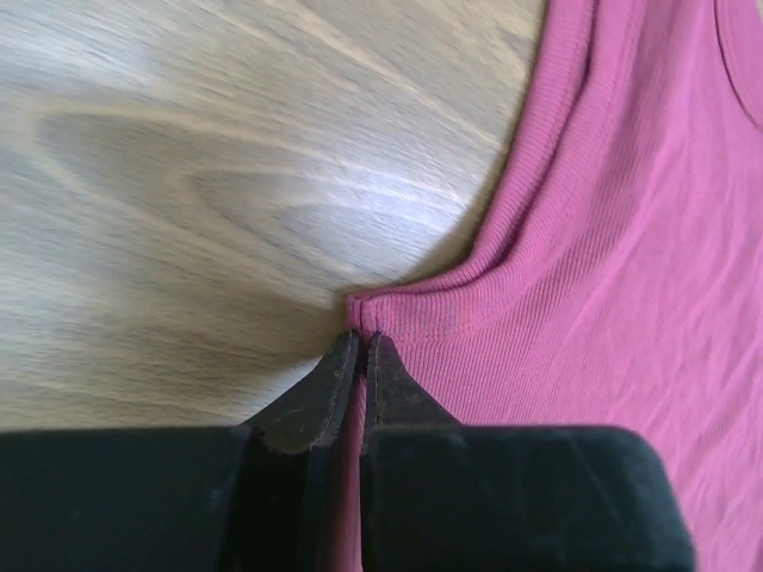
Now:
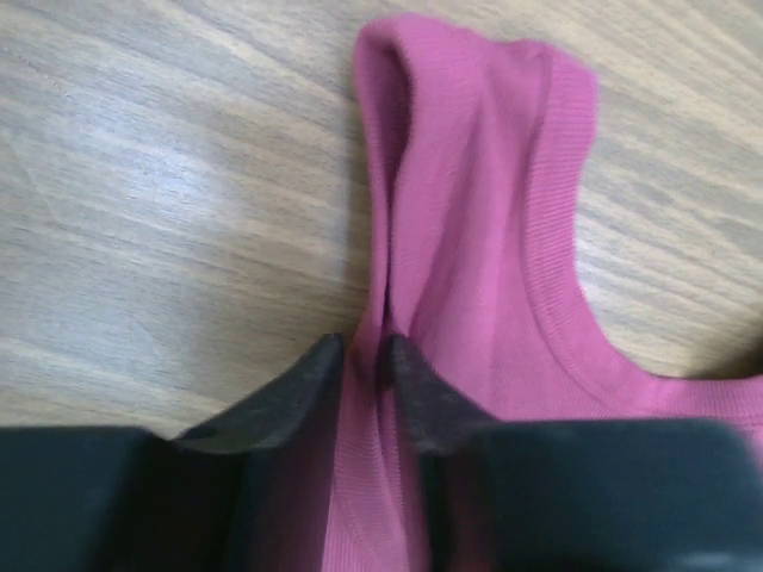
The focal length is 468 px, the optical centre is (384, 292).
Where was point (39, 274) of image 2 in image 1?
out of view
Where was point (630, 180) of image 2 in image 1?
out of view
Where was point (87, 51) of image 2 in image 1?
out of view
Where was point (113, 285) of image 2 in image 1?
out of view
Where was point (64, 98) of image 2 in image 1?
out of view
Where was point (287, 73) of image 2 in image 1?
out of view
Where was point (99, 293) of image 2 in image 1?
out of view
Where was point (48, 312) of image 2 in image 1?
out of view
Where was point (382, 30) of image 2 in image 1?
out of view
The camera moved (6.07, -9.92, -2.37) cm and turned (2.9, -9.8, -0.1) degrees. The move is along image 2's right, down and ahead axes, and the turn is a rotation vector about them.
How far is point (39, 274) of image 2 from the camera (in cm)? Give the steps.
Same point in image 1: out of view, so can't triangulate
Estimated depth ≈ 12.9 cm
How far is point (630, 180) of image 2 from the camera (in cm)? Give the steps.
Same point in image 1: out of view, so can't triangulate
Estimated depth ≈ 16.3 cm
